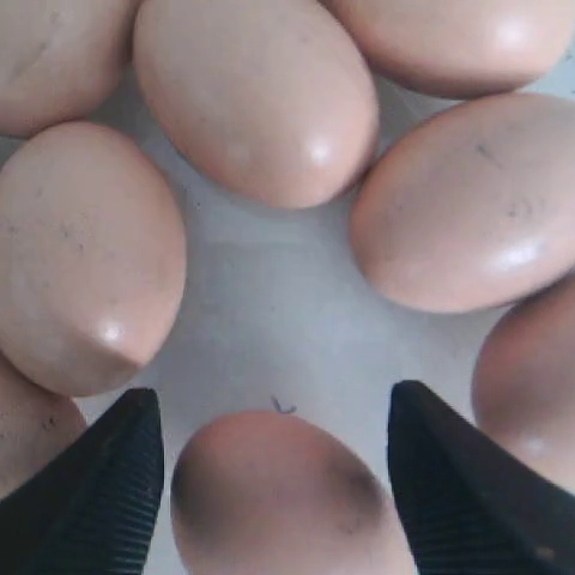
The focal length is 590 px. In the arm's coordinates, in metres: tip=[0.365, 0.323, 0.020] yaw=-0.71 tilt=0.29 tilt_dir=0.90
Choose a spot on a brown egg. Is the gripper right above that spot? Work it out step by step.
Brown egg: pixel (492, 198)
Going straight down, the gripper lands at: (274, 430)
Offset right in the picture ≈ 0.038 m
Offset up in the picture ≈ 0.047 m
Picture right, in the arm's axes = (cos(yaw), sin(yaw)) = (cos(-0.71), sin(-0.71)) = (0.758, -0.652)
Picture up, in the arm's axes = (-sin(yaw), cos(yaw)) = (0.652, 0.758)
Move = offset right × picture right + offset up × picture up = 0.038 × (0.758, -0.652) + 0.047 × (0.652, 0.758) = (0.059, 0.011) m
Goal = tip + move = (0.365, 0.323) + (0.059, 0.011) = (0.424, 0.334) m
Distance to move = √(0.059² + 0.011²) = 0.060 m
Lined up (within 0.02 m)? 0.060 ≥ 0.02, so no
